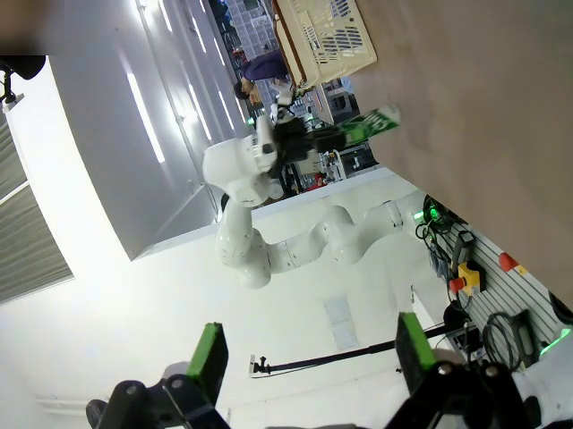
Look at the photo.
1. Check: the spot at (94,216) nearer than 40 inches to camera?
no
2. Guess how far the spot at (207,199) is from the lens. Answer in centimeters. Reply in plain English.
The spot at (207,199) has a depth from the camera of 399.8 centimeters.
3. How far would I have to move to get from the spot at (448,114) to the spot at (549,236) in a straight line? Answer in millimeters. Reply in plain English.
In the real scene, the spot at (448,114) and the spot at (549,236) are separated by 273 millimeters, point to point.
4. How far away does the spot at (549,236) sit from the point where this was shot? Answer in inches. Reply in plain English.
Along the camera's viewing axis, the spot at (549,236) is 12.4 inches out.
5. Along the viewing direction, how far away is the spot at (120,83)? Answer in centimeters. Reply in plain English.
Measured from the camera, the spot at (120,83) is 260.4 centimeters away.
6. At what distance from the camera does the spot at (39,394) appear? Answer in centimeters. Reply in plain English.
In this image, the depth of the spot at (39,394) is roughly 278.2 centimeters.
